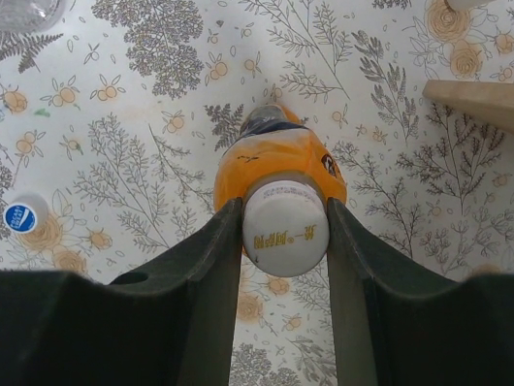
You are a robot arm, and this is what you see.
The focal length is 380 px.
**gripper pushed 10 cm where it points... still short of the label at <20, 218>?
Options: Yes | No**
No

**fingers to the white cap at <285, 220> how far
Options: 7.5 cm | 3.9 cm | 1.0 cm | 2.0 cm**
2.0 cm

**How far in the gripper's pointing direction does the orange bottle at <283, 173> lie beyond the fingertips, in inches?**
0.4 in.

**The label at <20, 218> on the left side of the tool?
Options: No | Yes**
Yes

